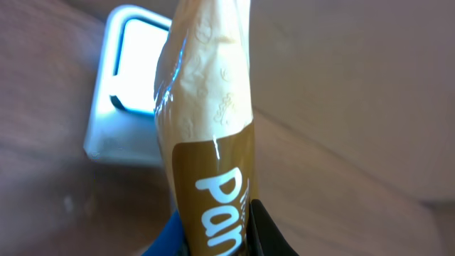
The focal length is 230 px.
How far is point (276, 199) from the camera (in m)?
0.32
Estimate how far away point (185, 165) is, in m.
0.06
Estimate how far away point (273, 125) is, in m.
0.37
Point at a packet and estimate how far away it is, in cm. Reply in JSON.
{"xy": [202, 98], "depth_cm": 6.3}
